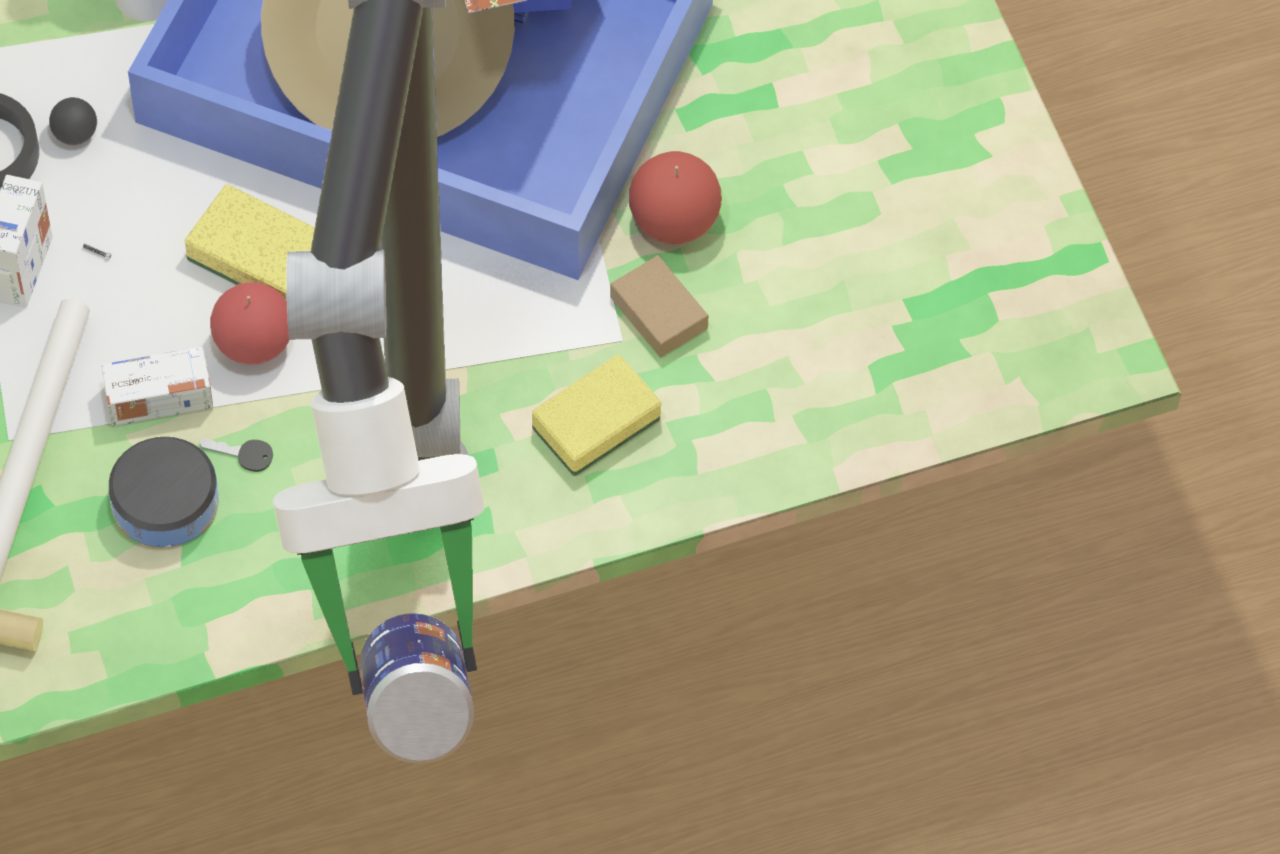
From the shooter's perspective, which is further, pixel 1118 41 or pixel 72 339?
pixel 1118 41

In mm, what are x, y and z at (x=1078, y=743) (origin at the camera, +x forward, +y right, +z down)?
(3968, 417, 301)

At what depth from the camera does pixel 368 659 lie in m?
2.932

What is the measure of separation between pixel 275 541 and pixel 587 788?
731mm

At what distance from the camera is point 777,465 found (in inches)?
131.26

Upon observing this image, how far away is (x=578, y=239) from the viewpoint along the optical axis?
3.361 m

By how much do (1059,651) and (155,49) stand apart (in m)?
1.124

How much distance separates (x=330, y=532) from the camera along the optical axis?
2861mm

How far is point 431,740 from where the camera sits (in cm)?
288.4

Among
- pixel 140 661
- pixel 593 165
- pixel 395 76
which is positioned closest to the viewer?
pixel 395 76

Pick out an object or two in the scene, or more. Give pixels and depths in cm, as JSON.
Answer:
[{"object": "can", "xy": [163, 491], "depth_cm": 327.2}]

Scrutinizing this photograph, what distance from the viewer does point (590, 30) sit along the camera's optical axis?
11.597 feet

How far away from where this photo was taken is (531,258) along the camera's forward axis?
3415mm

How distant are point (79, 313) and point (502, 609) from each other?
16.63 inches

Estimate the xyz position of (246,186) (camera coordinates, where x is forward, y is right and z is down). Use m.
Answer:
(3.454, -0.326, -0.199)

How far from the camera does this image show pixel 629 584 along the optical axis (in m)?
4.043

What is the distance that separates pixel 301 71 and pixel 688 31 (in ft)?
1.066

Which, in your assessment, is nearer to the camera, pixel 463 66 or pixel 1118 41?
pixel 463 66
